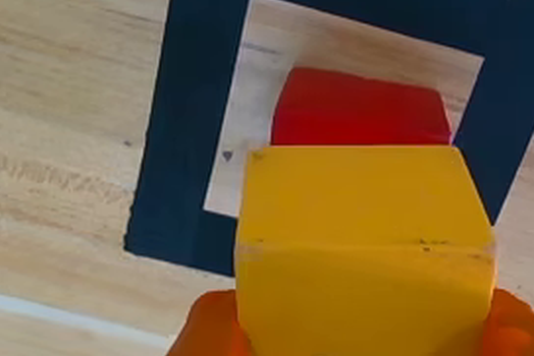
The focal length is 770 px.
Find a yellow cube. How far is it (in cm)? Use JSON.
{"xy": [368, 246], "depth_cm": 12.0}
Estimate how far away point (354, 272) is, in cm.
12.2
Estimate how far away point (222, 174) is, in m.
0.218
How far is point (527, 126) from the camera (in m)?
0.207
